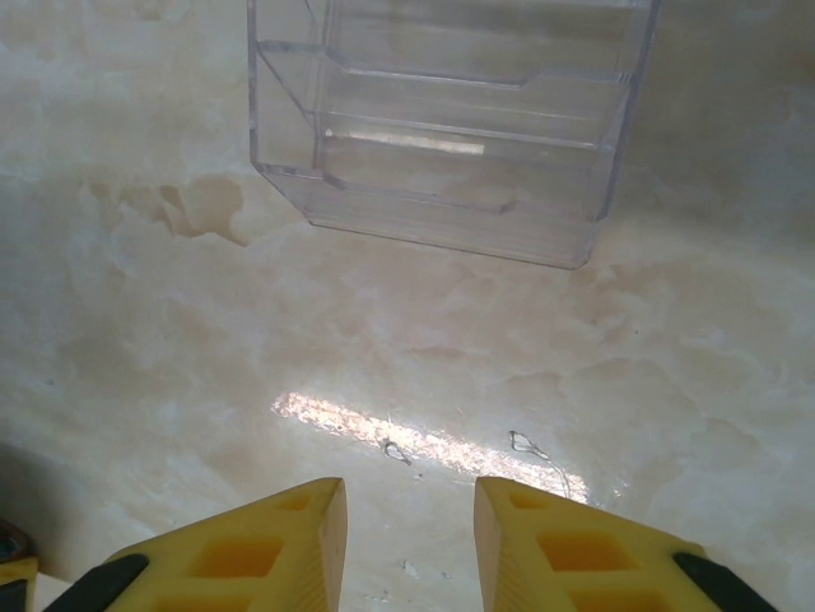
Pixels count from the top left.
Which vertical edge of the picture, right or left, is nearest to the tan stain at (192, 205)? Left
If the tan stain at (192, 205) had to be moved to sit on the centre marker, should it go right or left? Right
